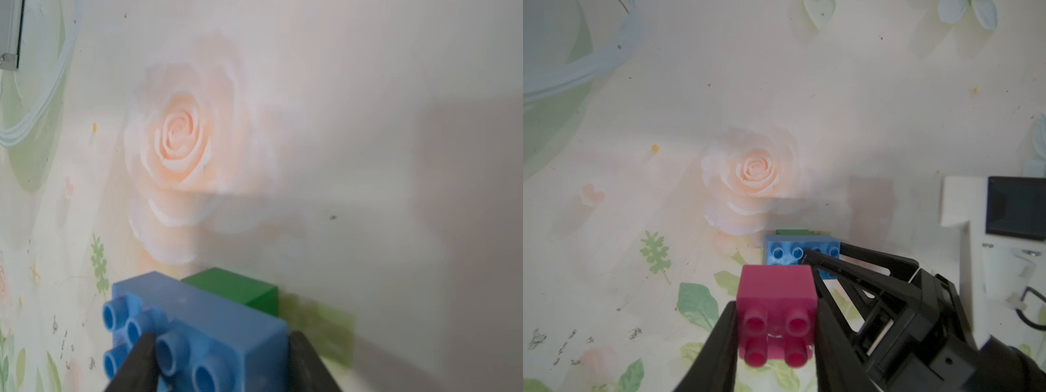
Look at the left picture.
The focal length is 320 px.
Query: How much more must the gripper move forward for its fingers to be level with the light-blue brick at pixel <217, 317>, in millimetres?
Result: 6 millimetres along the approach axis.
